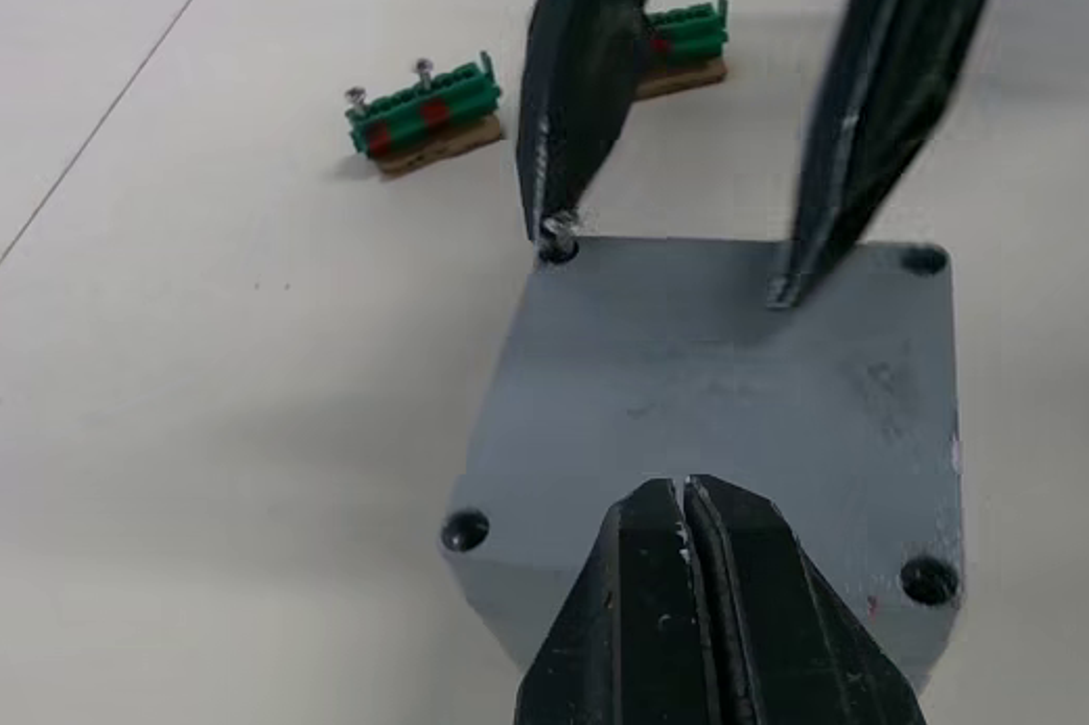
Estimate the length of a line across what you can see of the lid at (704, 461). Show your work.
True size ≈ 7.1 cm
Opposite edges: (467, 456), (960, 467)
Size in the image = √((960 - 467)² + (467 - 456)²) = 493 px
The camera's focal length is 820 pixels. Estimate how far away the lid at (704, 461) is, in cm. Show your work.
Distance from the camera = focal length × true size / size in the image = 820 × 7.1 / 493 = 11.8 cm
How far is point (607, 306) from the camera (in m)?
0.14
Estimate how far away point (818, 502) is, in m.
0.11
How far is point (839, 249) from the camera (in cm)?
12.5
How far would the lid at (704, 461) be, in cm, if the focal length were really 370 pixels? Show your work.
Distance from the camera = focal length × true size / size in the image = 370 × 7.1 / 493 = 5.3 cm
